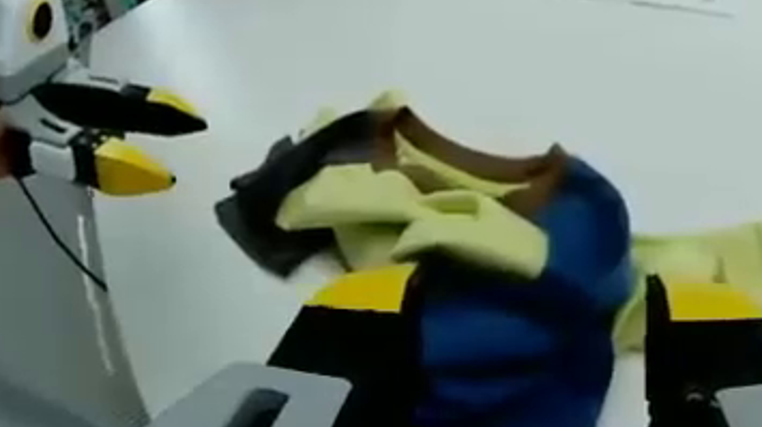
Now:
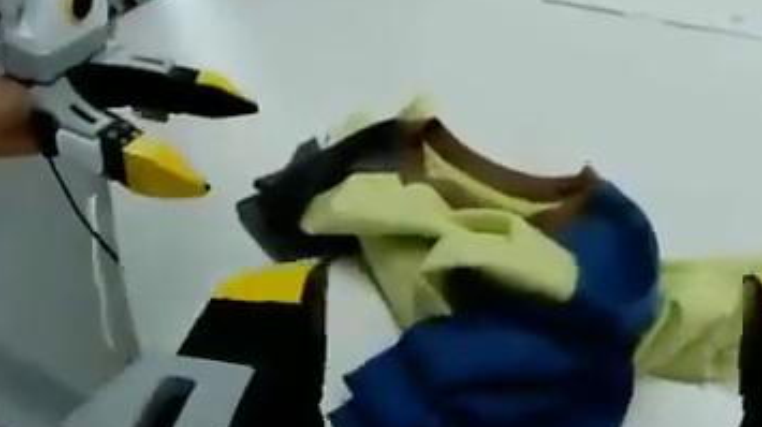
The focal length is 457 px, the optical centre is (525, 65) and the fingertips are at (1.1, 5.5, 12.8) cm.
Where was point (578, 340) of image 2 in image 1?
[552, 317]
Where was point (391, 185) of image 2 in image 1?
[364, 174]
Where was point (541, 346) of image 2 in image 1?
[516, 325]
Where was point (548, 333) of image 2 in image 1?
[522, 312]
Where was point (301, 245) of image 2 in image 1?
[280, 243]
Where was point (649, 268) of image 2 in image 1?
[620, 240]
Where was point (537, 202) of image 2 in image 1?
[507, 183]
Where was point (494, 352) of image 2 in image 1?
[470, 334]
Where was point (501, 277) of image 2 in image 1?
[470, 257]
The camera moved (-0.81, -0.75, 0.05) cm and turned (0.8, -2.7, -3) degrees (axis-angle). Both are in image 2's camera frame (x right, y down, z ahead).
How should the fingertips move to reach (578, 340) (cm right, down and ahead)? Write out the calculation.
Same point in image 1: (552, 317)
Lens distortion: too large to triangulate
Depth by eye: about 15.8 cm
Right of the camera: about 2.1 cm
Down from the camera: about 11.0 cm
Offset = (right, down, depth) - fingertips = (2.1, 11.0, 15.8) - (1.1, 5.5, 12.8) = (1.0, 5.5, 3.0) cm
If I closed now, would that point be between the fingertips? no
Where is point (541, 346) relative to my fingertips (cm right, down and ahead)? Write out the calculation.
Same point in image 1: (516, 325)
Lens distortion: too large to triangulate
Depth by eye: about 15.7 cm
Right of the camera: about 0.7 cm
Down from the camera: about 11.2 cm
Offset = (right, down, depth) - fingertips = (0.7, 11.2, 15.7) - (1.1, 5.5, 12.8) = (-0.4, 5.7, 2.9) cm
If I closed now, would that point be between the fingertips? no
